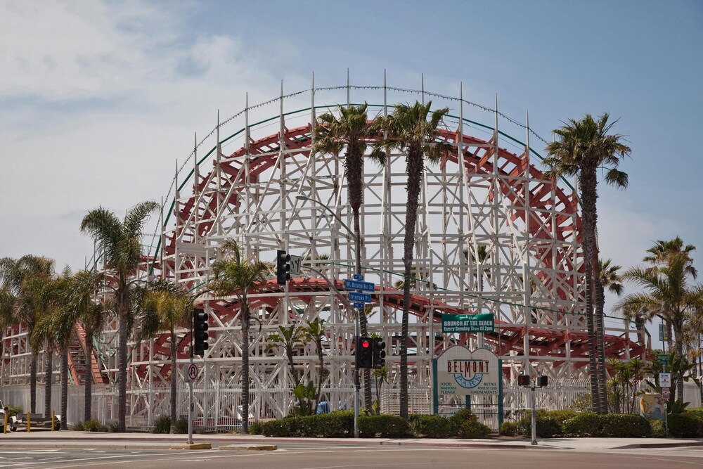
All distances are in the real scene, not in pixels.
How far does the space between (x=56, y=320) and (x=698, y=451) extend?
90.5 ft

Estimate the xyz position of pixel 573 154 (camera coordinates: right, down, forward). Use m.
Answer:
(8.74, -3.15, 36.12)

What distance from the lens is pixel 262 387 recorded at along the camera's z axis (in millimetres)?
39469

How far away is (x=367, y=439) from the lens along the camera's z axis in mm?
31750

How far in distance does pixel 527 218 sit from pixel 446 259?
529 centimetres

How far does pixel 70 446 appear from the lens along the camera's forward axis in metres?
29.8

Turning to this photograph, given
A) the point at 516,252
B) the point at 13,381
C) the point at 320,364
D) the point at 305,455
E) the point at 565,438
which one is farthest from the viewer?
the point at 13,381

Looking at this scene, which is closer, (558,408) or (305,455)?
(305,455)

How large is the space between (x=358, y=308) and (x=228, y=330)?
10.7 metres

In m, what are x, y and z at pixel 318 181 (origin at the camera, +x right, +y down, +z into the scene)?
(-1.67, -2.67, 45.94)

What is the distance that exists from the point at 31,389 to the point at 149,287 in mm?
12325

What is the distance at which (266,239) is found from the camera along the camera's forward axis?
153 ft

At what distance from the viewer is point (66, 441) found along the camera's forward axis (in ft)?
111

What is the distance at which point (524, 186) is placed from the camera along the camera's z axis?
48.3 metres

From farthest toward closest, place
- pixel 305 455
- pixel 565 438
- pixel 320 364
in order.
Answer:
pixel 320 364, pixel 565 438, pixel 305 455

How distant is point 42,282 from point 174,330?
29.3 ft

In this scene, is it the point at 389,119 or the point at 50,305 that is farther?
the point at 50,305

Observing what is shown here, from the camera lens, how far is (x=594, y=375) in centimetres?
3509

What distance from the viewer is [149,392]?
41.9m

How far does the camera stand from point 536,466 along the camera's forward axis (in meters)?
18.8

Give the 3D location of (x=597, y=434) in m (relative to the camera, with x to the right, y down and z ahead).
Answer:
(8.78, 7.13, 32.84)

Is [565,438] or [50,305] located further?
[50,305]

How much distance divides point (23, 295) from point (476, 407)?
27.2 metres
